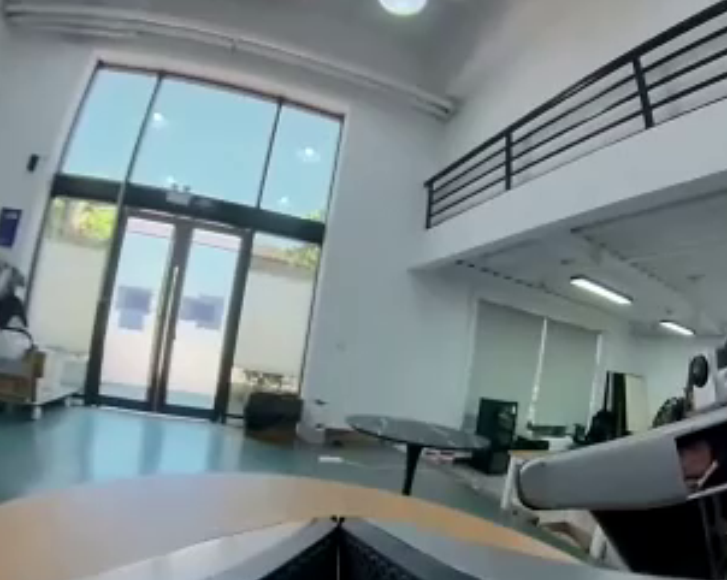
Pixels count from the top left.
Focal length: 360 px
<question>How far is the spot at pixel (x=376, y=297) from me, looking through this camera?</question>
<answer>444.4 cm</answer>
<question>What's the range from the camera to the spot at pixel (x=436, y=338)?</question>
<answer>468.6 cm</answer>
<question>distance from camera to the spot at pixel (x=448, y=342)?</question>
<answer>474.5 cm</answer>
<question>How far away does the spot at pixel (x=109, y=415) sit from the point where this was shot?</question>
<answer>314.7 cm</answer>
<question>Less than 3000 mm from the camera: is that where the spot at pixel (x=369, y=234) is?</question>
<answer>nope</answer>
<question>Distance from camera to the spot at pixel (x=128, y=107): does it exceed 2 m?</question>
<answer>yep</answer>
